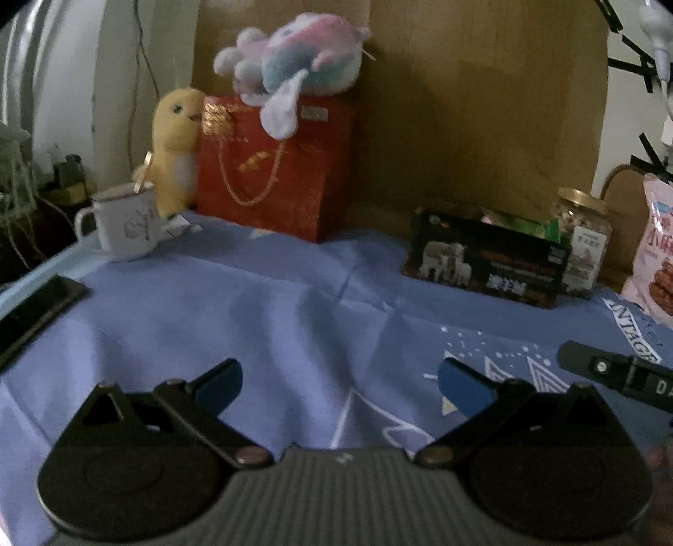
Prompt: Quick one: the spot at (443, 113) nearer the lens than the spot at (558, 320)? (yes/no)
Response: no

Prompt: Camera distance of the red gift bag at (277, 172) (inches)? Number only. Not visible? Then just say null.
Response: 15.2

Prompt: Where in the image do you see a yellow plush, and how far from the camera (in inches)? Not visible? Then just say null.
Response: (176, 151), 15.9 inches

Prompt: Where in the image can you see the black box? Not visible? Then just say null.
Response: (488, 262)

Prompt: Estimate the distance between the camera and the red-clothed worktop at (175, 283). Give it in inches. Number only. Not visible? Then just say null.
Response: null

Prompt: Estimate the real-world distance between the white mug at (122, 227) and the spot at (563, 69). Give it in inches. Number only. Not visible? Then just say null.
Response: 25.7

